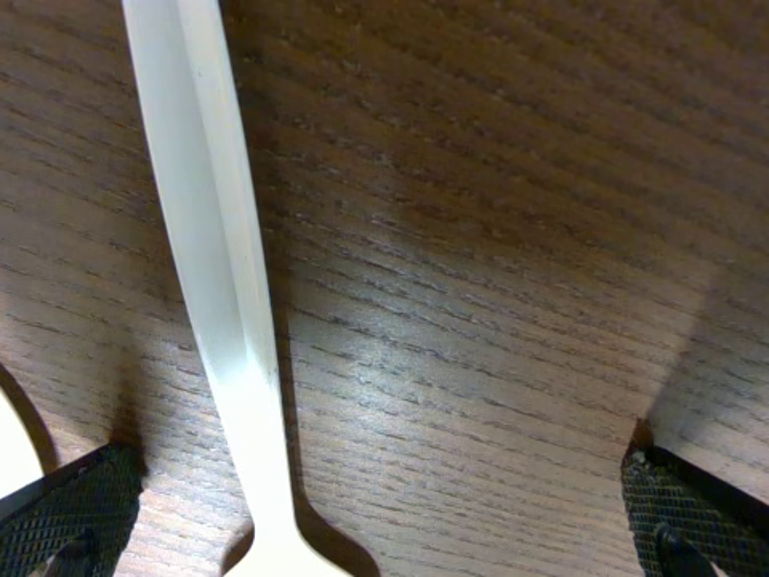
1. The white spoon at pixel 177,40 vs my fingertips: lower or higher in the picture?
higher
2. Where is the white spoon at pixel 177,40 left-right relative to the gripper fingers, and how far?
22 mm left
